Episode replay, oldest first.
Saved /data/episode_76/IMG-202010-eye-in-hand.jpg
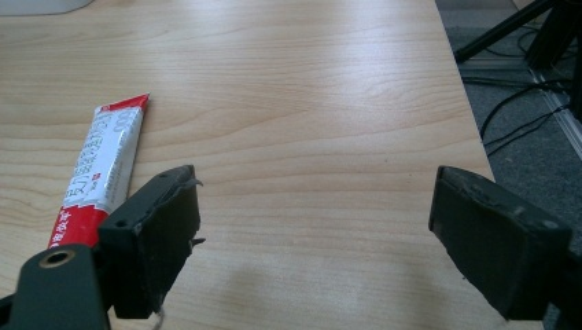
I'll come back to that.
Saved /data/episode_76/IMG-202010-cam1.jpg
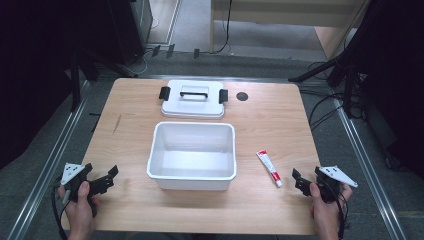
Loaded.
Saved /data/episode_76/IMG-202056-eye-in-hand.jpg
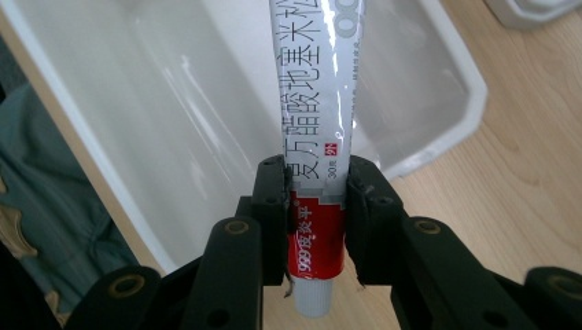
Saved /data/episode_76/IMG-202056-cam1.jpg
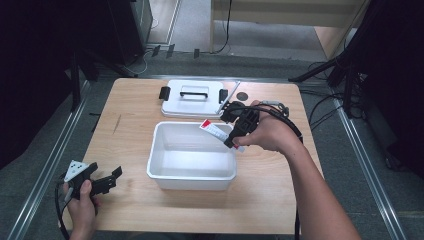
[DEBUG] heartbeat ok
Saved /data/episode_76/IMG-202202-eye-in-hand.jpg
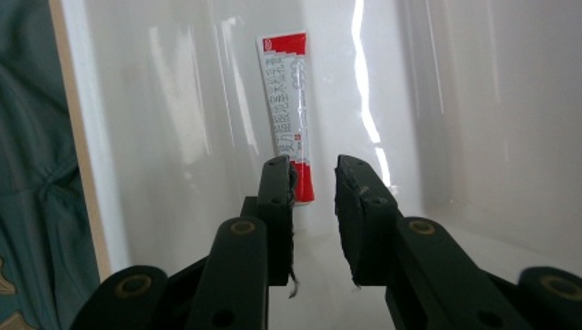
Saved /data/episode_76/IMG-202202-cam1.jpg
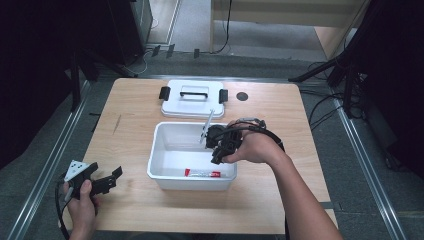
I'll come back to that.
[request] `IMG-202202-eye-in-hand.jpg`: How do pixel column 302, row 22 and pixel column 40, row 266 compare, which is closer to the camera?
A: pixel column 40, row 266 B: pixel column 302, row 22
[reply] B
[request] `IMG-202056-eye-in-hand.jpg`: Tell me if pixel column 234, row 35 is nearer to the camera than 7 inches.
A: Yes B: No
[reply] B
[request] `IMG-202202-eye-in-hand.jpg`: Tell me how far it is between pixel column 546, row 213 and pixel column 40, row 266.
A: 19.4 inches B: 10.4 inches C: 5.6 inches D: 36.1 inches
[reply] A
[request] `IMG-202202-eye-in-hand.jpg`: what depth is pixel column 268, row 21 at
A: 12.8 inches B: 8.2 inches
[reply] B
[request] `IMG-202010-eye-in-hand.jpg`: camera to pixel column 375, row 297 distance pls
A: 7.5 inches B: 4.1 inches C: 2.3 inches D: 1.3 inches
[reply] B
